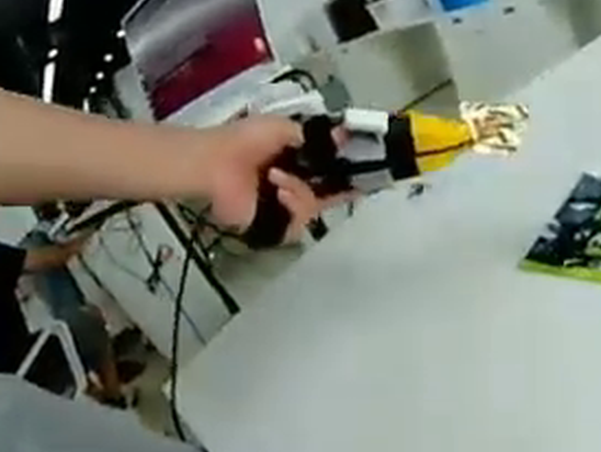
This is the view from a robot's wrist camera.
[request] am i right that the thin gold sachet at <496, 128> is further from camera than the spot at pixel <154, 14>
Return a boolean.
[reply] False
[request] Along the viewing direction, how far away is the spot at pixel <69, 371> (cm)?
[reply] About 131.9 cm
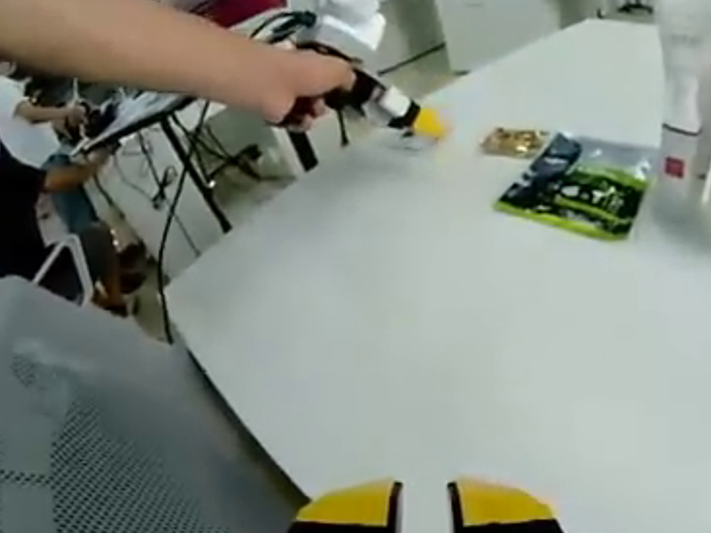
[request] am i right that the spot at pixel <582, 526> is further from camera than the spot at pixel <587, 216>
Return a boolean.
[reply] False
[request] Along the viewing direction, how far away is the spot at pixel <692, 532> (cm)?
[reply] About 11.1 cm
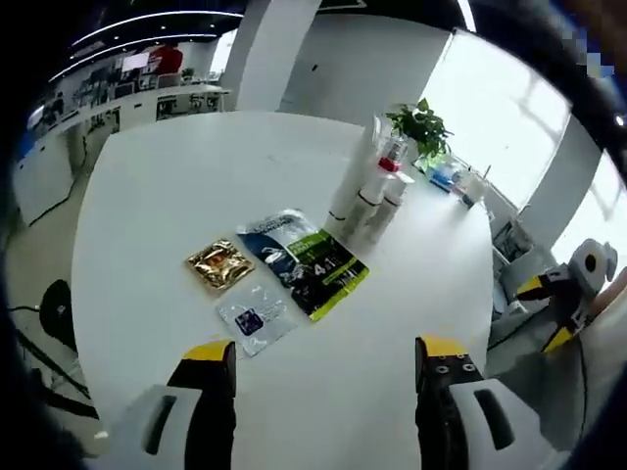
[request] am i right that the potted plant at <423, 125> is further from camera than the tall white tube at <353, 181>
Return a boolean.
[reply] True
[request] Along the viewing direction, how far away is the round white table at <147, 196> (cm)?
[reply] About 23.2 cm
